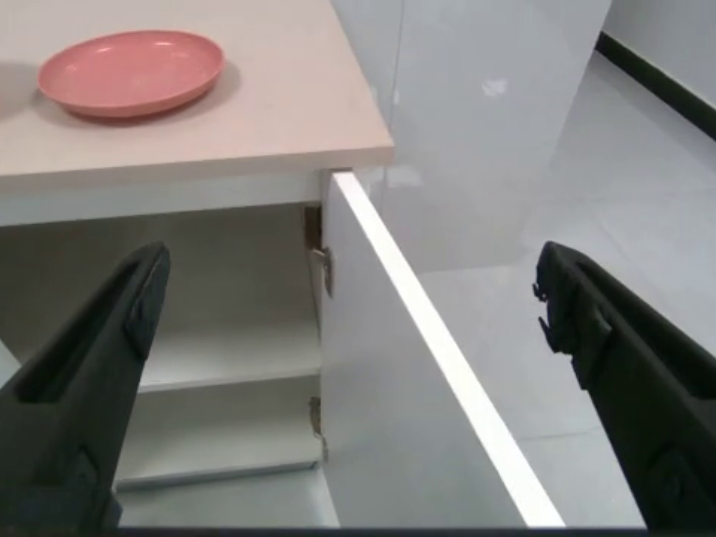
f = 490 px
### Which one is more in the foreground, the plate located at (130, 70) or the point at (230, 296)?
(A) the plate located at (130, 70)
(B) the point at (230, 296)
(A)

### How much distance separates the camera from the point at (603, 336)?
(A) 0.042 m
(B) 0.064 m
(C) 0.098 m
(C)

### Which one is more in the foreground, the point at (612, 415) or the point at (297, 70)?
(A) the point at (612, 415)
(B) the point at (297, 70)
(A)

### Give the depth of the point at (469, 169) relative to the camera.
(A) 2.593 m
(B) 1.185 m
(B)

### How far is the point at (308, 357) from where the picture was taken?
(A) 0.356 m
(B) 1.240 m
(C) 0.664 m
(C)

